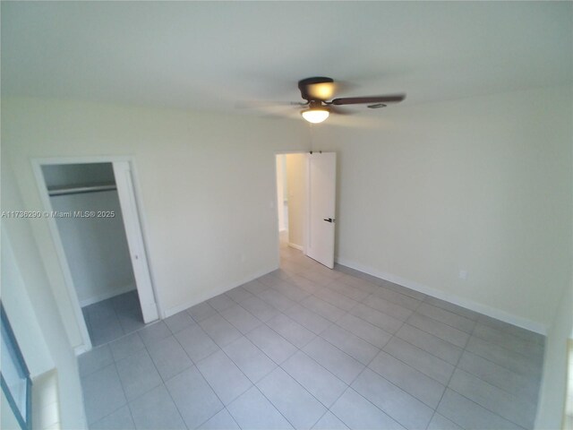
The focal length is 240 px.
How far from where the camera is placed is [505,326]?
2781 millimetres

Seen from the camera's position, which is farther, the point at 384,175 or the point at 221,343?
the point at 384,175

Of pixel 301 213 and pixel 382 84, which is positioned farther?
pixel 301 213

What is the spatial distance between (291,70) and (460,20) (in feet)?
3.02

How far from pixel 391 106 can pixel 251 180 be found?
2.21 m

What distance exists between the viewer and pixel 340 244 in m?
4.42

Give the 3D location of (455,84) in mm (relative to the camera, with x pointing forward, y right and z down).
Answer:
(2121, 1501, -1159)

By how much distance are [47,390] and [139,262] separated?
174 cm

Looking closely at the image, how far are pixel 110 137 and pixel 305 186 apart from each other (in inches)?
119

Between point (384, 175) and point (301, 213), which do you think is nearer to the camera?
point (384, 175)

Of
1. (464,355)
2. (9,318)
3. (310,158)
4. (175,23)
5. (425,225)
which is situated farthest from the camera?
(310,158)

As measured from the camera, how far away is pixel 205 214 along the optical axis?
3.27 meters

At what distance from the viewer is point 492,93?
2.52 m

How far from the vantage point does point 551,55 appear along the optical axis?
1.50 meters

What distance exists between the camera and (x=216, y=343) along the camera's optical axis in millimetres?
2676

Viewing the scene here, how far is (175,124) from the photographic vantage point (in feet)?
9.24

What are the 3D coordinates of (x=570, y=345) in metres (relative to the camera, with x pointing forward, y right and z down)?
(1.27, 1.51, 0.69)

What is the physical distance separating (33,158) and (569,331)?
4125 mm

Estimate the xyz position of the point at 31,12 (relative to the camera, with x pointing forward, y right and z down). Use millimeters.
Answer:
(876, -936, -742)

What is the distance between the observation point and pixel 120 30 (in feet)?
3.40

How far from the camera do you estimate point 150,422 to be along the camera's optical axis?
189 cm

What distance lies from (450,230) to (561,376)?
2.01 metres

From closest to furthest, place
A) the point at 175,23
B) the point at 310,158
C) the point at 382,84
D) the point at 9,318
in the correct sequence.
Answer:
the point at 175,23, the point at 9,318, the point at 382,84, the point at 310,158
